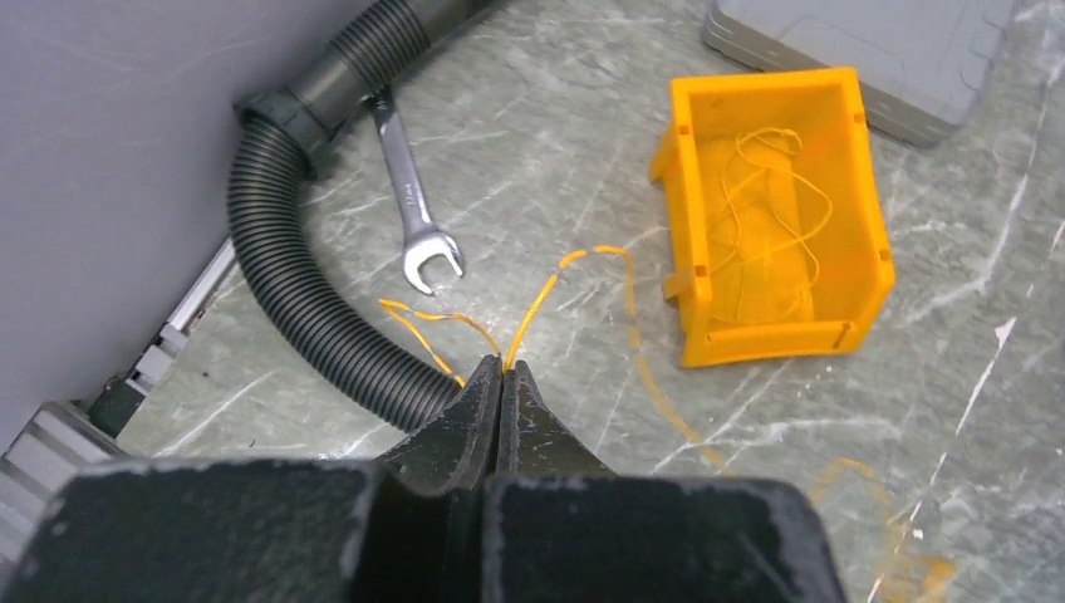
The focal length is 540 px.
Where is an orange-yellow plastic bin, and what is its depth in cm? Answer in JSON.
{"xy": [778, 285], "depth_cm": 39.7}
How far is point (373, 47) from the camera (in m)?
0.37
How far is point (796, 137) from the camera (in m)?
0.39
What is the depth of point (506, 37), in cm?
42.3
